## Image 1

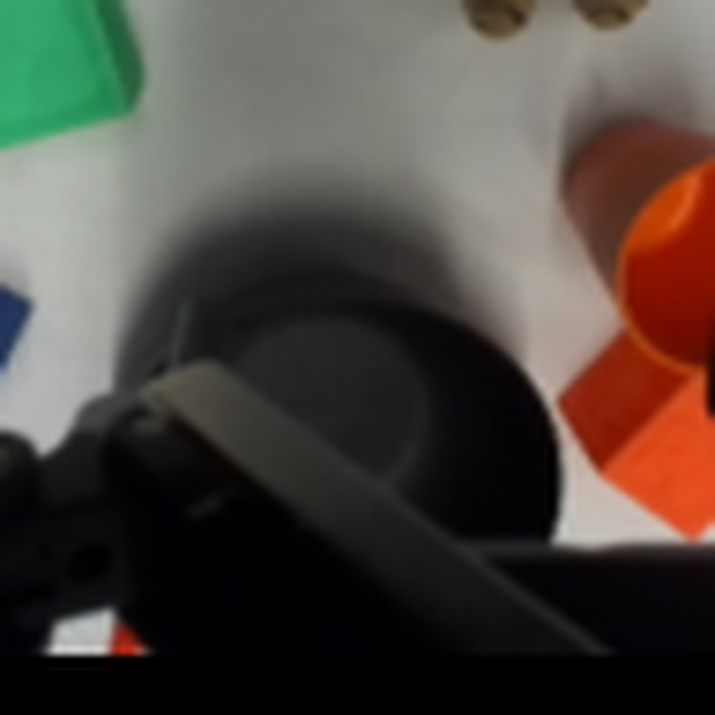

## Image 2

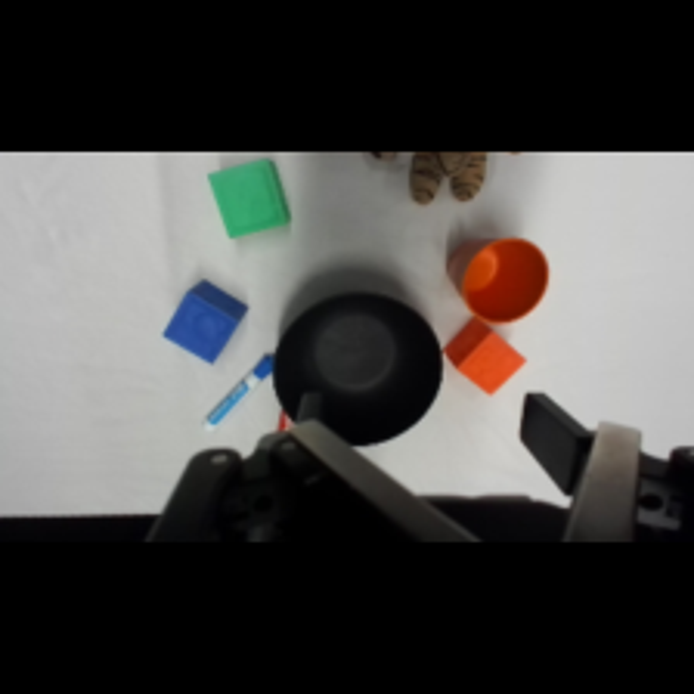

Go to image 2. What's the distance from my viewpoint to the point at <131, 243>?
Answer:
38.7 cm
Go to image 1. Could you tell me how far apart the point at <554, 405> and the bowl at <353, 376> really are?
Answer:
9.2 cm
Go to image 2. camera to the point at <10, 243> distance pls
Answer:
38.0 cm
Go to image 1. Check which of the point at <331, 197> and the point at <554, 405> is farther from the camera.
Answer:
the point at <554, 405>
